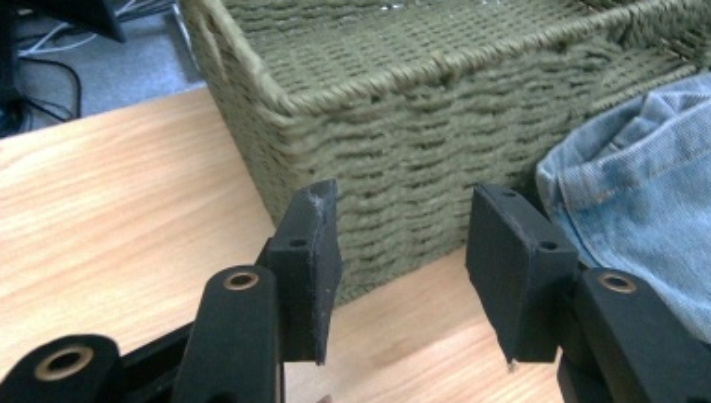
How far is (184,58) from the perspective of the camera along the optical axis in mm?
1454

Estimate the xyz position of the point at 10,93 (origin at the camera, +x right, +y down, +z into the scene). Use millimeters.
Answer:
(-1008, -315, 1201)

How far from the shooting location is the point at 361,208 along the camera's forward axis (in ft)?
0.526

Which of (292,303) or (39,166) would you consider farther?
(39,166)

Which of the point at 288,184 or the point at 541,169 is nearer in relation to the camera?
the point at 288,184

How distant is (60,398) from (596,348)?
0.073 meters

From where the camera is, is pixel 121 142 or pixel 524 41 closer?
pixel 524 41

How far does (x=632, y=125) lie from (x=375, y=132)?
4.71 inches

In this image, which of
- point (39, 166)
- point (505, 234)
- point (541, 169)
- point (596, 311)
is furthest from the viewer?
point (39, 166)

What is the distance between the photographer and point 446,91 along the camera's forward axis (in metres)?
0.138

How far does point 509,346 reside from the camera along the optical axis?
8.1 centimetres

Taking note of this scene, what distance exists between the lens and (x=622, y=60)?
188mm

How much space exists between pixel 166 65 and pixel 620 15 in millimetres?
1538

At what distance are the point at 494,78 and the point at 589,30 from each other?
4.5 centimetres

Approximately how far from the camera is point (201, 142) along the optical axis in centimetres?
28.0

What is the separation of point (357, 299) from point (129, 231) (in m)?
0.136

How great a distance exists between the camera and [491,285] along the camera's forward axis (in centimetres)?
9.1

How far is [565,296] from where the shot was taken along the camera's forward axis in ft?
0.240

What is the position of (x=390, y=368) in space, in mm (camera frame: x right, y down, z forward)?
(16, 77, 184)

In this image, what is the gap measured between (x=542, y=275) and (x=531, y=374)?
0.134m

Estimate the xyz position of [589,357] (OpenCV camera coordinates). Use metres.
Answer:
(0.038, 0.026, 0.065)

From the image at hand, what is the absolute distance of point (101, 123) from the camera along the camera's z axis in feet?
0.956

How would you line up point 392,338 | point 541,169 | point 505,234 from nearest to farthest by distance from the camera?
point 505,234, point 541,169, point 392,338
